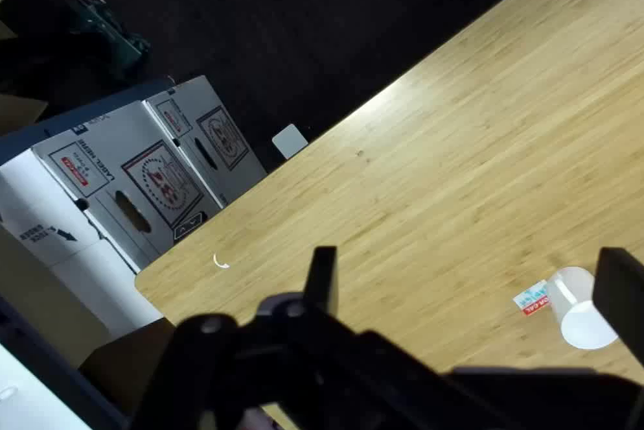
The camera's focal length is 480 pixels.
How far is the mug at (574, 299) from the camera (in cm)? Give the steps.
True size: about 10.8 cm
Endpoints: (561, 267), (595, 350)
Size in pixels = sqrt((595 - 561)^2 + (350 - 267)^2) = 90 px
Distance from the camera = focal length * true size / size in pixels = 480 * 10.8 / 90 = 57.6 cm
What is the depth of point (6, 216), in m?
0.742
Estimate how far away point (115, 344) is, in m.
0.933
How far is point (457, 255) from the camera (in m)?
0.640
